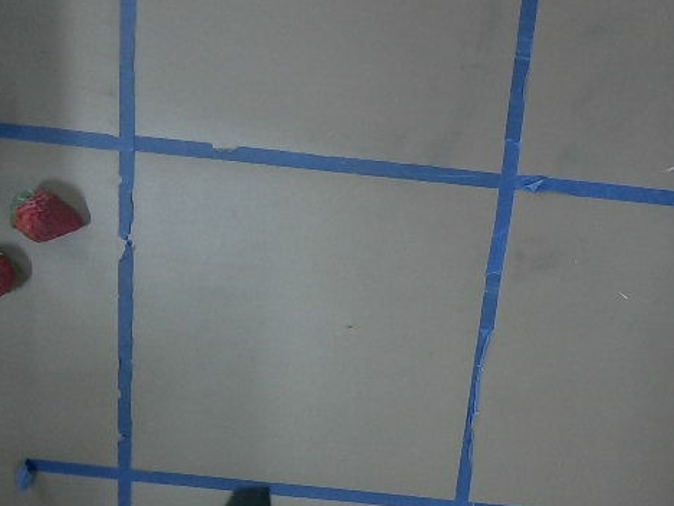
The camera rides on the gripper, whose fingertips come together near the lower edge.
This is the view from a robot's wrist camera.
Query: How far am I from the strawberry seen at [42, 216], measured at the fingertips?
Result: 35.4 centimeters in a straight line.
